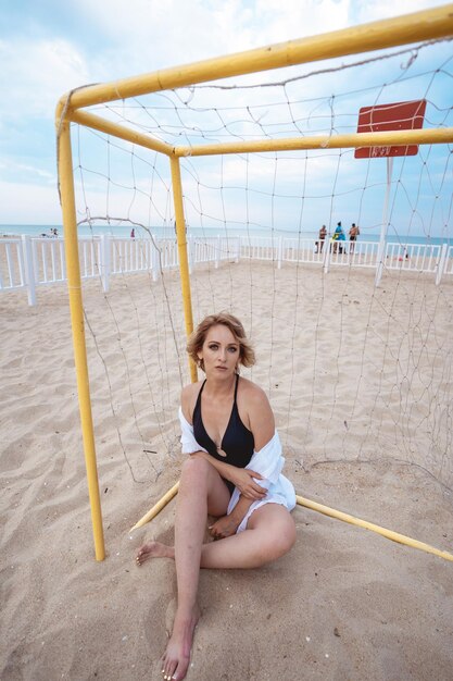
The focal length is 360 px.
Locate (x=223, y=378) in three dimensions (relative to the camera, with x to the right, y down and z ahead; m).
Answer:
(-0.02, 0.18, 1.74)

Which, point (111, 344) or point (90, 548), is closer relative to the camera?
point (90, 548)

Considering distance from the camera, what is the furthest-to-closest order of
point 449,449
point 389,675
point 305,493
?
point 449,449
point 305,493
point 389,675

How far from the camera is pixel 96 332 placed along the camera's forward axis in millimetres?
5191

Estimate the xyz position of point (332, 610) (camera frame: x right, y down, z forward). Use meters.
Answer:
(0.43, 1.10, 1.46)

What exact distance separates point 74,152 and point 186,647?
75.6 inches

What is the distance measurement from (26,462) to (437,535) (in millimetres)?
2589

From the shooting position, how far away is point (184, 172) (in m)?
2.22

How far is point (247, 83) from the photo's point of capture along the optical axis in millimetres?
1215

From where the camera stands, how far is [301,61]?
102 cm

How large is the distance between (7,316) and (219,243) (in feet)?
24.9

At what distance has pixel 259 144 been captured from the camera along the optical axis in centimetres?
191

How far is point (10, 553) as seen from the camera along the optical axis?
1793 millimetres

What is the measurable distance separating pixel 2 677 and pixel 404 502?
2.13m

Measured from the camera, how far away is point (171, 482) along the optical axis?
231cm

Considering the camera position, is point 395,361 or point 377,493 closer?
point 377,493

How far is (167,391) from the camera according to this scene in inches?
141

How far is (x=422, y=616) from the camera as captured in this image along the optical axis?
1.45m

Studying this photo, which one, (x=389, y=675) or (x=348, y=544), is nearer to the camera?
(x=389, y=675)

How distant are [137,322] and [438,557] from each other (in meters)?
4.79

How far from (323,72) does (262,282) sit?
26.9ft

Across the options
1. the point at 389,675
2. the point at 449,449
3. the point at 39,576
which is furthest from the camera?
the point at 449,449

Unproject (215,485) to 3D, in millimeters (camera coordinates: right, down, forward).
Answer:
(-53, 702, 1735)
